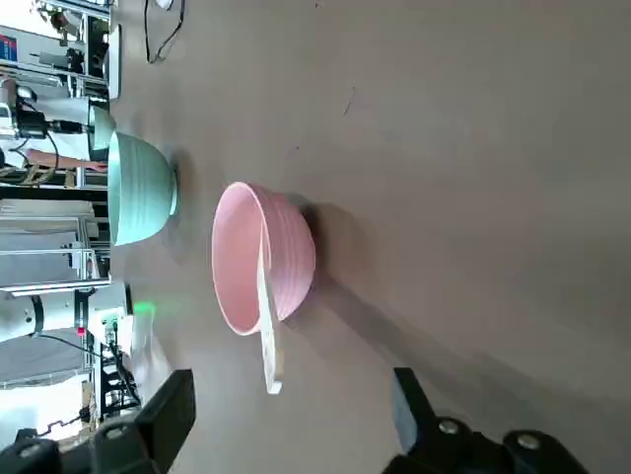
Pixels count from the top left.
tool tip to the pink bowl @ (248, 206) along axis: 18.5 centimeters
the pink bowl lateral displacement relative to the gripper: 5.1 centimeters to the left
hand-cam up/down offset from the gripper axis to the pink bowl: 6.1 centimeters up
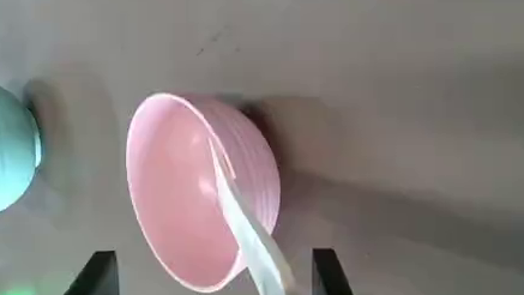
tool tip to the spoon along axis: 1.1 centimeters
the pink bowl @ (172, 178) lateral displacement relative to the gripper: 4.3 centimeters to the left
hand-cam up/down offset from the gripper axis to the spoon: 0.9 centimeters down
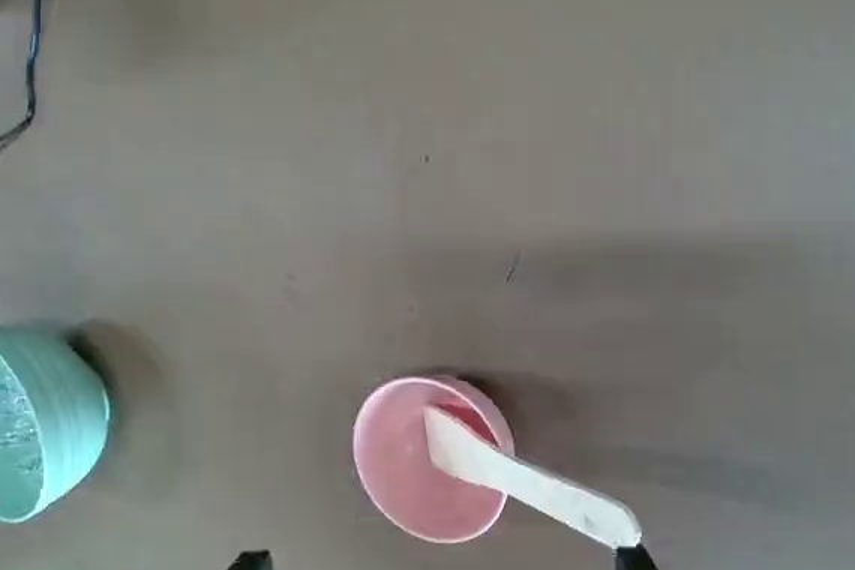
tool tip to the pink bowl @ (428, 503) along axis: 26.6 centimeters
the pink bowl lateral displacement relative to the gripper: 3.2 centimeters to the left
